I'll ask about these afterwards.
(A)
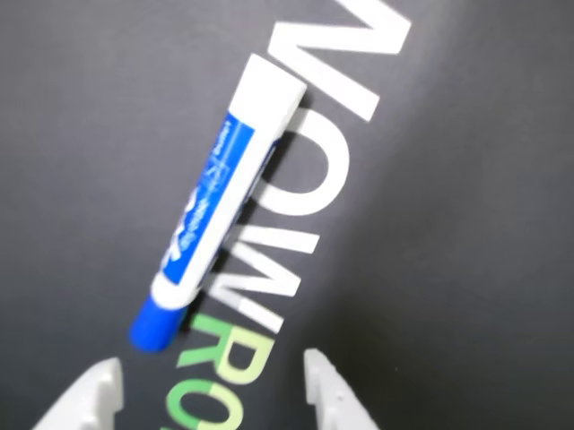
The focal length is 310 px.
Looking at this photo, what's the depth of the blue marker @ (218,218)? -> 10.1 cm
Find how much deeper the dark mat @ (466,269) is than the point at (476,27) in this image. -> 2.8 cm
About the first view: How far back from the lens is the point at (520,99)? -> 9.6 cm
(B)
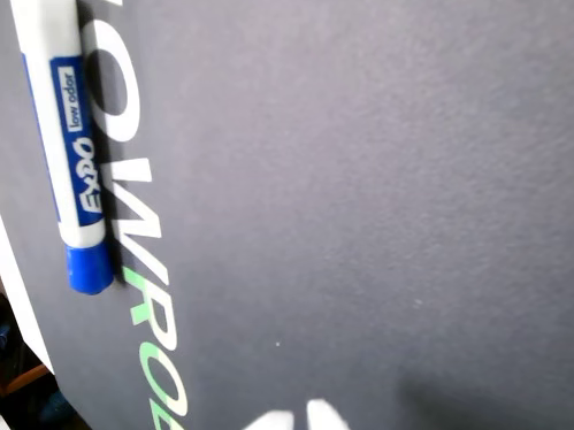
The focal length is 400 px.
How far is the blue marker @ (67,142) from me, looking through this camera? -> 14.3 cm
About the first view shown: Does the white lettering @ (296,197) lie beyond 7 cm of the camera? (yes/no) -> yes
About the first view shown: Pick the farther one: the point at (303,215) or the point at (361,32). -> the point at (303,215)
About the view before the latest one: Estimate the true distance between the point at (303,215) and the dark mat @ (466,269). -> 6.5 cm
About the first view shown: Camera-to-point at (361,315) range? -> 13.0 cm
